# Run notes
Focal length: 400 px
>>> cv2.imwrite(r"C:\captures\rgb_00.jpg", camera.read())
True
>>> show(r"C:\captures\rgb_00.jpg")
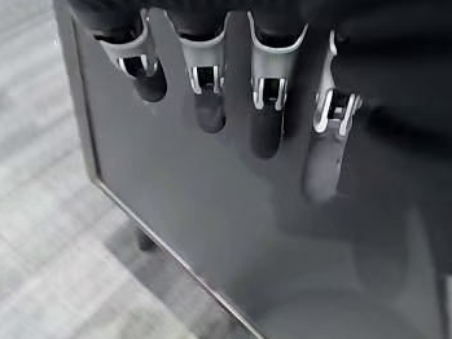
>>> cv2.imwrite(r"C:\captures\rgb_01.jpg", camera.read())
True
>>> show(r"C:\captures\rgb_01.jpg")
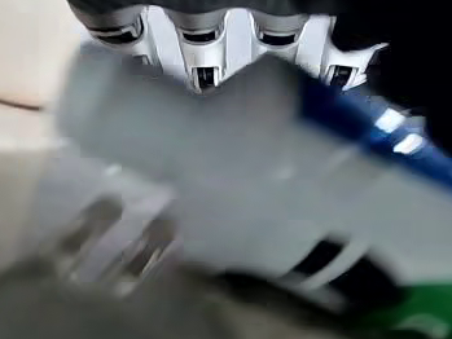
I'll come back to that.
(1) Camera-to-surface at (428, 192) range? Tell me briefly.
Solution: Estimated at 71mm.
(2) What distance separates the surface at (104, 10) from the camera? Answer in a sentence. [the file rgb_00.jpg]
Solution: It's roughly 92mm from the lens.
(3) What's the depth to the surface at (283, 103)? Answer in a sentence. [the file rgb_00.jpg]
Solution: It's roughly 169mm from the lens.
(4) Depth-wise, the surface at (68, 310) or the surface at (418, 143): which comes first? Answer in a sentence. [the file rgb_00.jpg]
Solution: The surface at (418, 143) is closer.
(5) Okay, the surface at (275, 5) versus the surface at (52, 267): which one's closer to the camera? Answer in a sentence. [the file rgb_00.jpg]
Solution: The nearer one is the surface at (275, 5).
